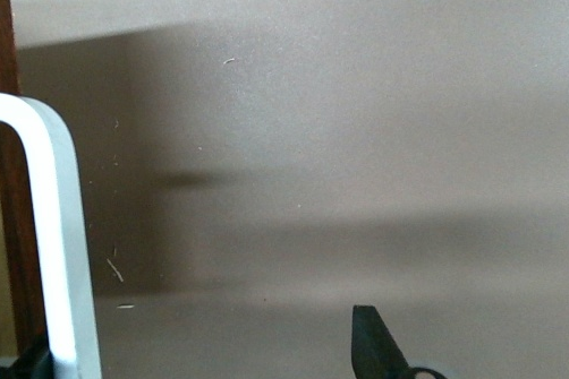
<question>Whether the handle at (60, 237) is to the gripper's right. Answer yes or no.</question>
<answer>No</answer>
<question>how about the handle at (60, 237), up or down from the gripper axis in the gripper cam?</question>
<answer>It's up.</answer>
